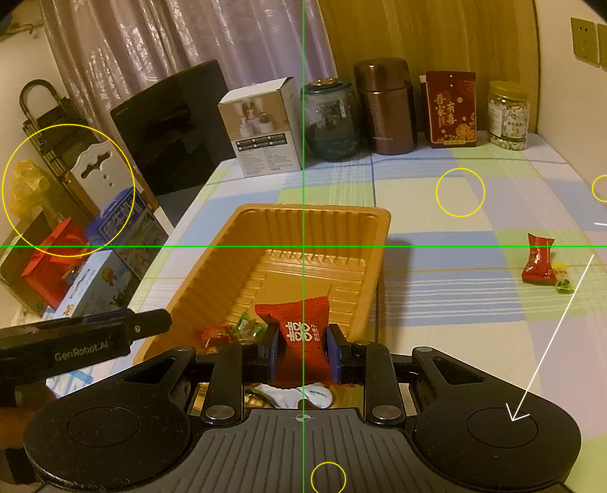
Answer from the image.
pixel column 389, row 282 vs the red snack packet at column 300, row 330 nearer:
the red snack packet at column 300, row 330
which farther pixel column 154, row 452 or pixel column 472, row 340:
pixel column 472, row 340
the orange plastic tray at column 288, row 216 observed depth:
0.370 m
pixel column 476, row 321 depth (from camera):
0.254 m
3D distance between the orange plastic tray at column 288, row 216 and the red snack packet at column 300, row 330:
0.254 m
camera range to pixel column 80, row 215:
1.465 m
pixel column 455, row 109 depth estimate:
0.434 m
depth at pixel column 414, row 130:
0.505 m
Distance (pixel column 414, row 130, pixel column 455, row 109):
0.102 m
